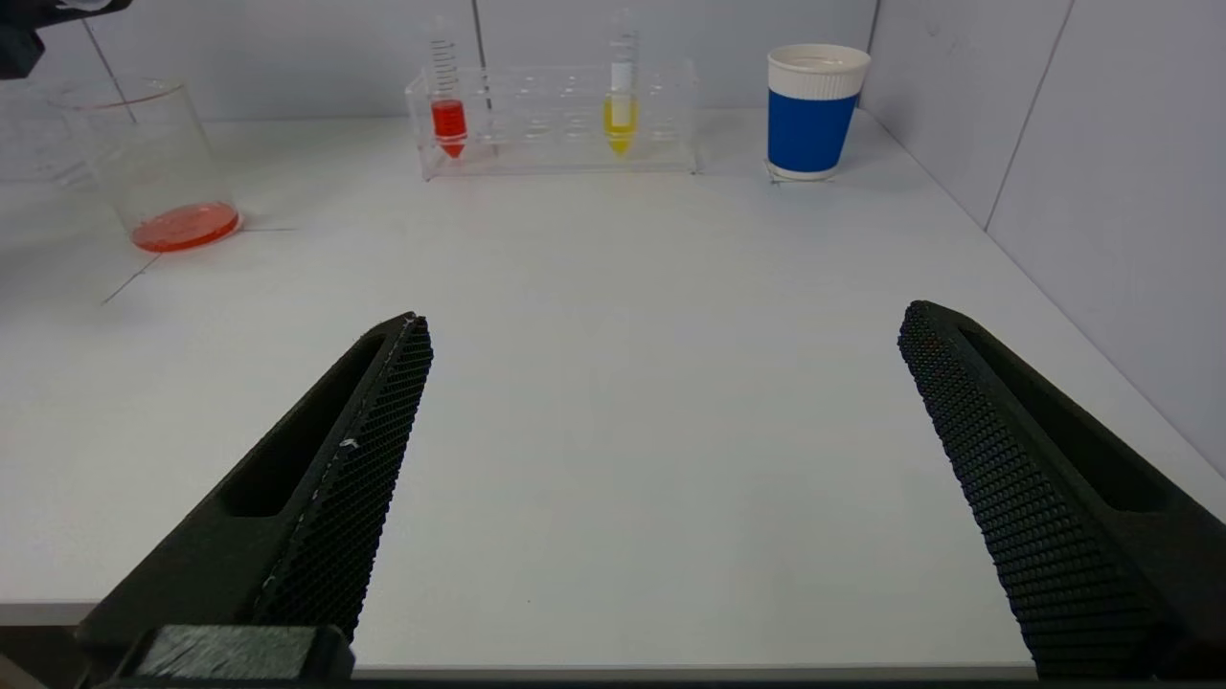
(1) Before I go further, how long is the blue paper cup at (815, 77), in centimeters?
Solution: Estimated 11 cm.
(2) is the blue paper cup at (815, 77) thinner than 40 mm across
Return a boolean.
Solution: False
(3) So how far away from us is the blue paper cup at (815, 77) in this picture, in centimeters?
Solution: 46 cm from the camera.
